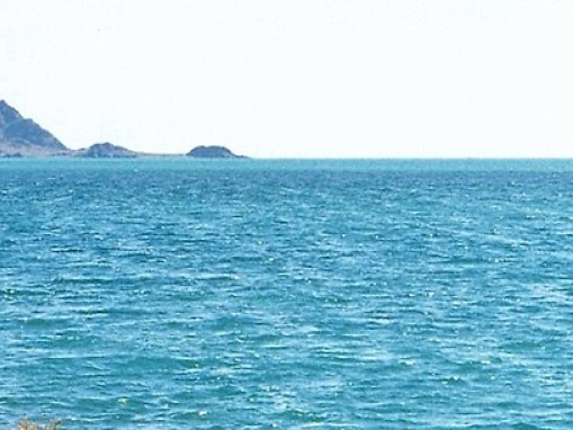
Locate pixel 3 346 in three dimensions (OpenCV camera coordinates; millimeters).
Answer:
(-6417, 2995, 32058)

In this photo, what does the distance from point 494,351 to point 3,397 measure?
40.1 feet

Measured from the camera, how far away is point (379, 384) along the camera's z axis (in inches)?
1101

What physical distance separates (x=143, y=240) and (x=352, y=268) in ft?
55.4

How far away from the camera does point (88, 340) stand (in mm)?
33130

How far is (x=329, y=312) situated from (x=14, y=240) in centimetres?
3020

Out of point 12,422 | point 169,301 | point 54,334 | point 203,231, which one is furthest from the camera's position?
point 203,231

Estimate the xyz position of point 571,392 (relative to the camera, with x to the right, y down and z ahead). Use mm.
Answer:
(5616, 3492, 27117)

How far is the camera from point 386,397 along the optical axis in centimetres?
2646

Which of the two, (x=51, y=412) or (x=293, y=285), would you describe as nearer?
(x=51, y=412)

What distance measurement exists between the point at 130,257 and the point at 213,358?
27347 mm

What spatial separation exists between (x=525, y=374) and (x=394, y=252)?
33768mm

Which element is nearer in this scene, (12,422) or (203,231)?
(12,422)

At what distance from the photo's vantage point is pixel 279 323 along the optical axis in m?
37.5

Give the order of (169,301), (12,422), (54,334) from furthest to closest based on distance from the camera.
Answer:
1. (169,301)
2. (54,334)
3. (12,422)

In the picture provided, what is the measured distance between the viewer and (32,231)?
7375 centimetres

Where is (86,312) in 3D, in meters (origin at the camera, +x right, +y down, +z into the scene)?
(-5.51, 2.69, 38.75)

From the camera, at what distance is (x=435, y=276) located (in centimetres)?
5116

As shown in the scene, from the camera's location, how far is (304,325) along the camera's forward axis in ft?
121

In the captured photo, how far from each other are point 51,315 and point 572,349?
1410 cm

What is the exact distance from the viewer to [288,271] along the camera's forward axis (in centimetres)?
5249

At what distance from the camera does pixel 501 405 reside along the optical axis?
25.7 meters
